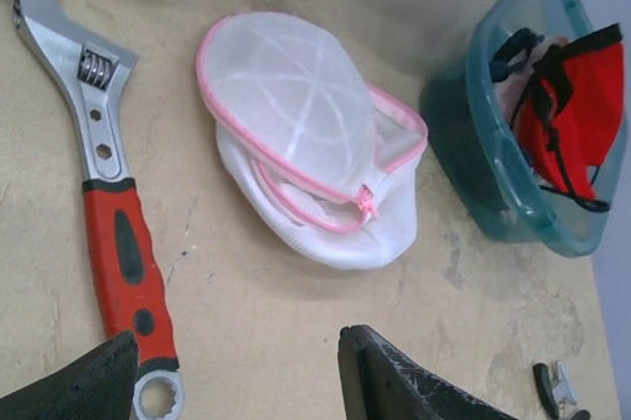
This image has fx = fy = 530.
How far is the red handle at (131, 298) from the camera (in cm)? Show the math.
Actual span: about 10.0 cm
Opposite edges: (108, 183), (147, 370)
Apparent span = sqrt((147 - 108)^2 + (370 - 183)^2) = 191 px
Depth = focal length * actual span / apparent span = 530 * 10.0 / 191 = 27.7 cm
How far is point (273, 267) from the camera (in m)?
0.357
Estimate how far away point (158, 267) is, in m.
0.287
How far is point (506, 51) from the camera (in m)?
0.524
